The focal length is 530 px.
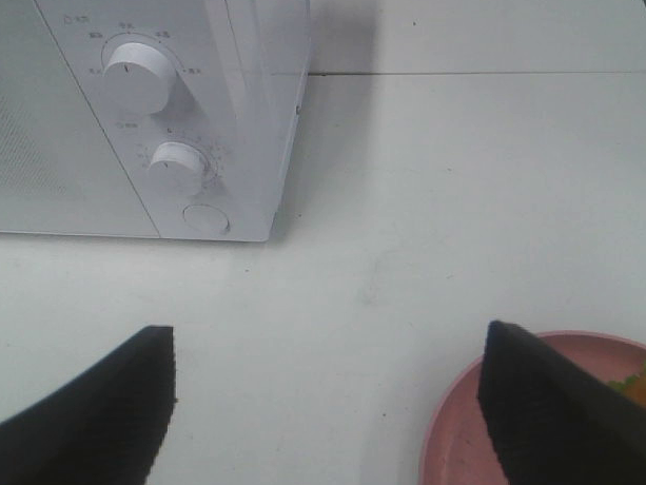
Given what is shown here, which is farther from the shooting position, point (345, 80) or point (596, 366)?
point (345, 80)

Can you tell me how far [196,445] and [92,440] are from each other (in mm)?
295

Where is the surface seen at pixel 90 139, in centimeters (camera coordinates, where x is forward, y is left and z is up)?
(35.3, 15.5, 6.9)

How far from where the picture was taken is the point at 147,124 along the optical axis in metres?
0.335

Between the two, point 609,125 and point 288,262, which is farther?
point 609,125

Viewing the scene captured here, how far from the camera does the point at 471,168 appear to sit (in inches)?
18.80

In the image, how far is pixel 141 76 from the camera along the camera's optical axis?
0.285 meters

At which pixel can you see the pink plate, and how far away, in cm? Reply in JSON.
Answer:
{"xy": [459, 450], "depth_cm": 33.2}

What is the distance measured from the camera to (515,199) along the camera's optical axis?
0.452 meters

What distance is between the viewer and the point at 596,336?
0.339 metres

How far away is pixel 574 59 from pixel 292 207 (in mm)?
346

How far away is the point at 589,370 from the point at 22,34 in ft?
1.303

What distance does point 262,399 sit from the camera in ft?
1.208

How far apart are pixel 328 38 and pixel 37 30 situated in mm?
384

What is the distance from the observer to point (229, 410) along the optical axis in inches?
14.41

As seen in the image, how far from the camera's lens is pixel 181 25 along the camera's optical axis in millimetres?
276

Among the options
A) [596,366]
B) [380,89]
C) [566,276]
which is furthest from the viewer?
[380,89]

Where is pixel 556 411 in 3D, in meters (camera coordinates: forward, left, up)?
(0.089, -0.039, -0.028)
